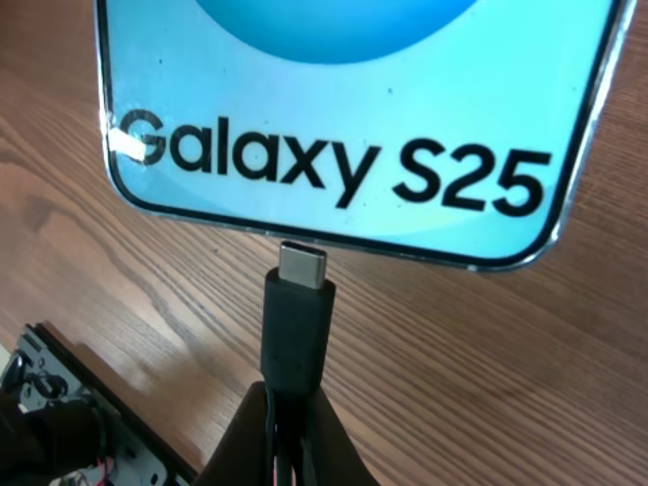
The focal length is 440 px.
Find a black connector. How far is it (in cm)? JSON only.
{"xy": [299, 290], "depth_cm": 8.2}
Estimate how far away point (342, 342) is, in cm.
35.0
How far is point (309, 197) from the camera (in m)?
0.079
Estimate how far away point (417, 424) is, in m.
0.320
